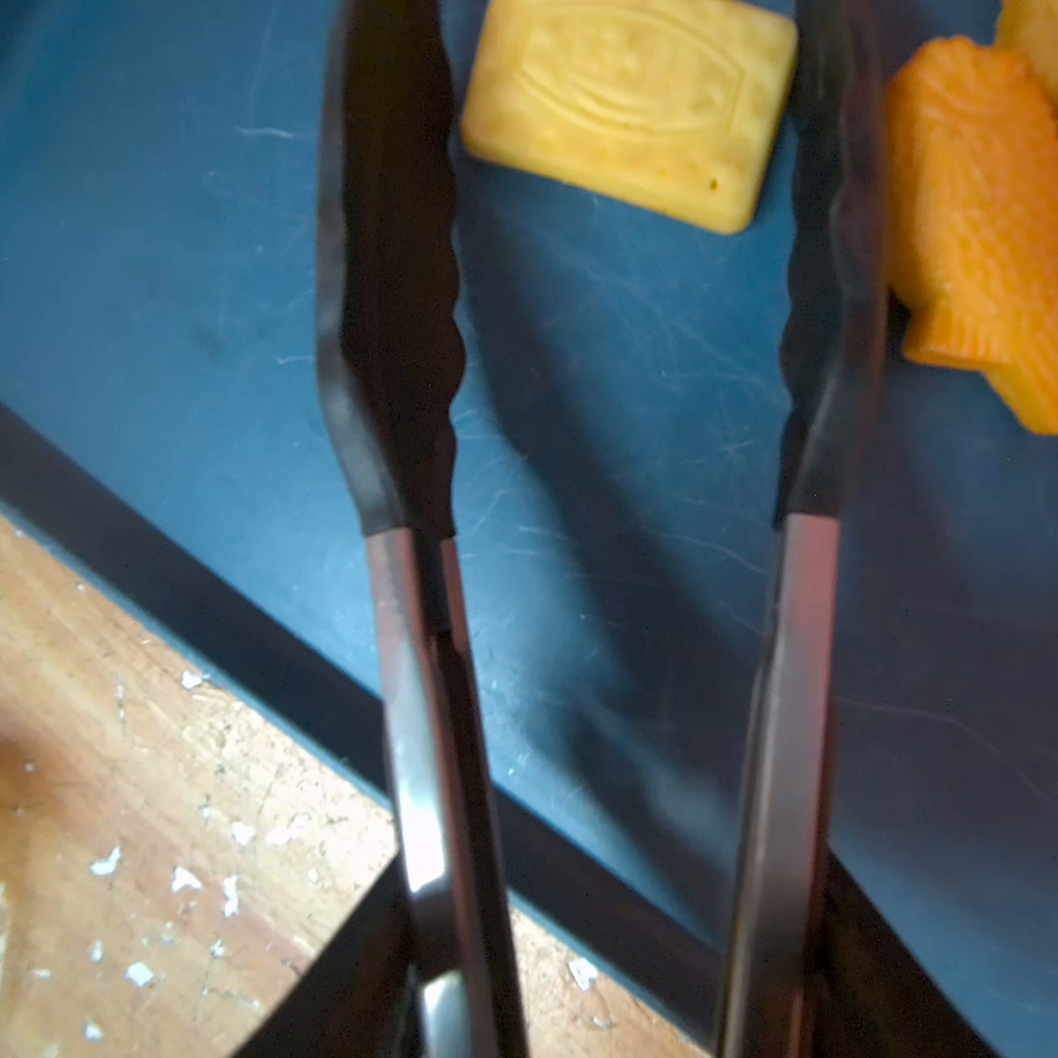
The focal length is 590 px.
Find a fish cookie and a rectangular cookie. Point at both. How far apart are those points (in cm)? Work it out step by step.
Fish cookie: at (987, 231), depth ≈ 9.9 cm
Rectangular cookie: at (629, 99), depth ≈ 10.5 cm
Difference in the image plane ≈ 6.5 cm
Depth difference = 10.5 - 9.9 = 0.6 cm
Distance = sqrt(difference in the image plane^2 + depth difference^2) = sqrt(6.5^2 + 0.6^2) = 6.5 cm
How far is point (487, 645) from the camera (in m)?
0.121
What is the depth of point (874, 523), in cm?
11.6
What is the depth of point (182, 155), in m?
0.122
